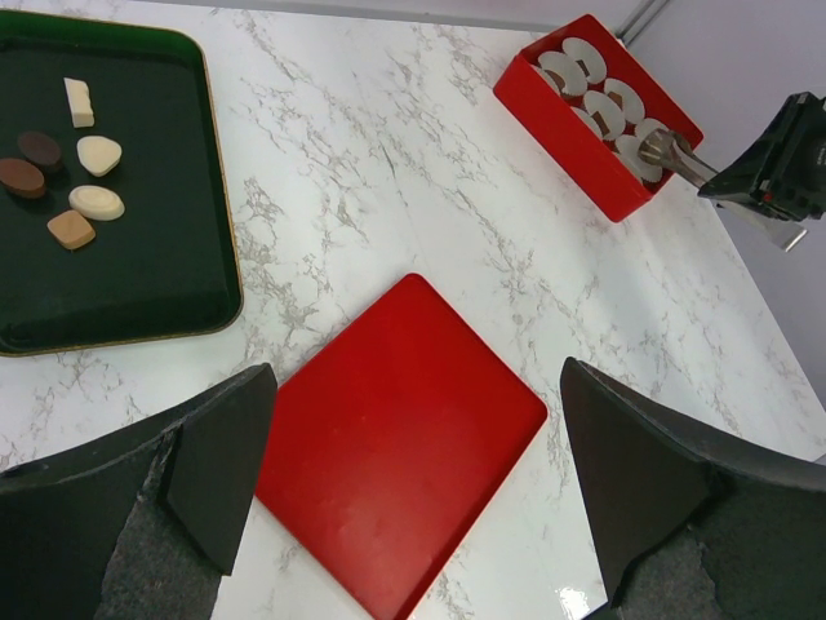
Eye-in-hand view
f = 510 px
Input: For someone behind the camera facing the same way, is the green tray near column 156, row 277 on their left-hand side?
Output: yes
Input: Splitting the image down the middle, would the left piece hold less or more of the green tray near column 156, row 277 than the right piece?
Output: more
